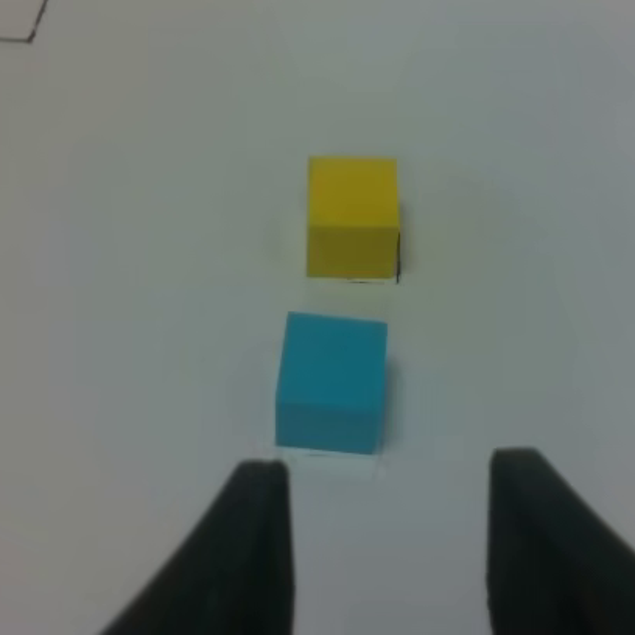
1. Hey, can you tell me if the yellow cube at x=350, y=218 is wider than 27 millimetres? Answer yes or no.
Yes
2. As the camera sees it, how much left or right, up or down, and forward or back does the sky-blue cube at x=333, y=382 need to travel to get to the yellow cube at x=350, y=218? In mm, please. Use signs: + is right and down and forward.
[7, -65, 47]
